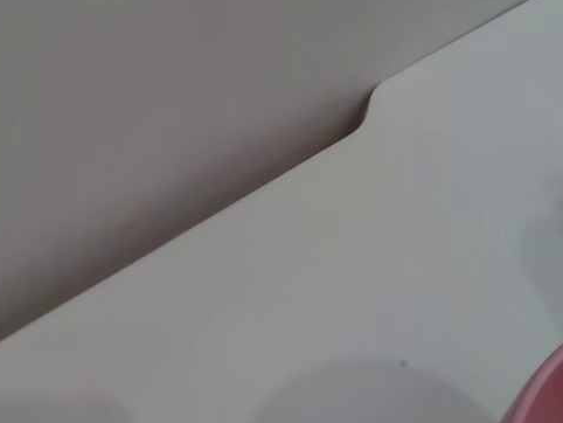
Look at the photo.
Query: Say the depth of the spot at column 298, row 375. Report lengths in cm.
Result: 37.0 centimetres
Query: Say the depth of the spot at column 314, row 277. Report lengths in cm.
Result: 40.9 centimetres
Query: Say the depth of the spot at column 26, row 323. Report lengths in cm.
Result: 40.1 centimetres
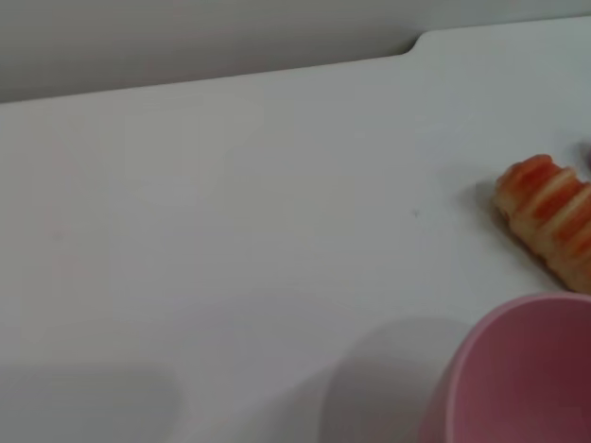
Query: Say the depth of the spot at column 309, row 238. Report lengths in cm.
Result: 30.9 centimetres
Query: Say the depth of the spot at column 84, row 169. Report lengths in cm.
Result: 28.7 centimetres
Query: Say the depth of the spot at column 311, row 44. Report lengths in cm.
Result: 42.9 centimetres
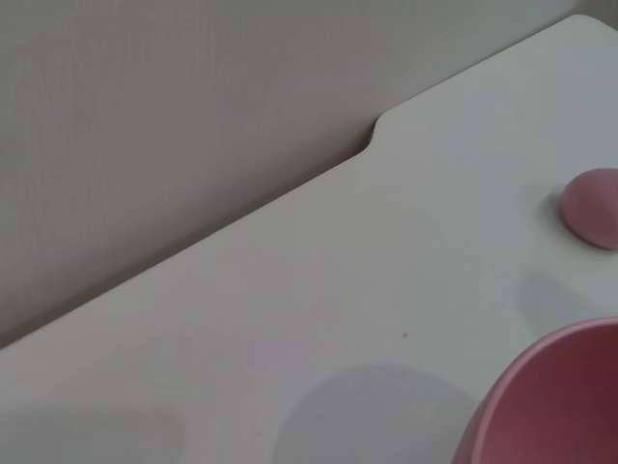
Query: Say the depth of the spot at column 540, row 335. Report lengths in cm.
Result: 39.9 centimetres
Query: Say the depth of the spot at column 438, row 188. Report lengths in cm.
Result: 47.3 centimetres
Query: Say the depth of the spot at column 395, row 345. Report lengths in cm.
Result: 37.3 centimetres
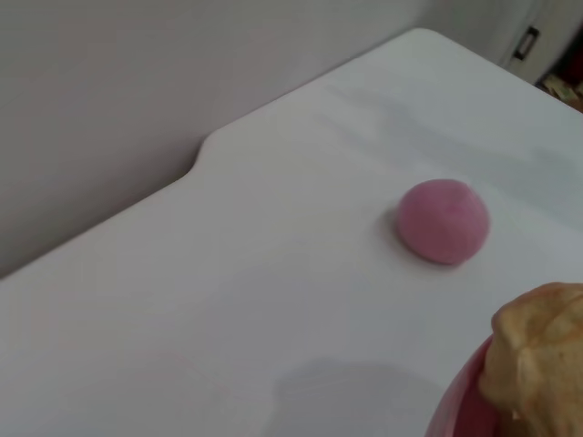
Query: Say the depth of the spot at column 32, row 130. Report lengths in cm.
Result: 30.7 centimetres
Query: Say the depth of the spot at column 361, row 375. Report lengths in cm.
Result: 33.2 centimetres
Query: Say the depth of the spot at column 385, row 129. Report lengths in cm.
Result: 51.8 centimetres
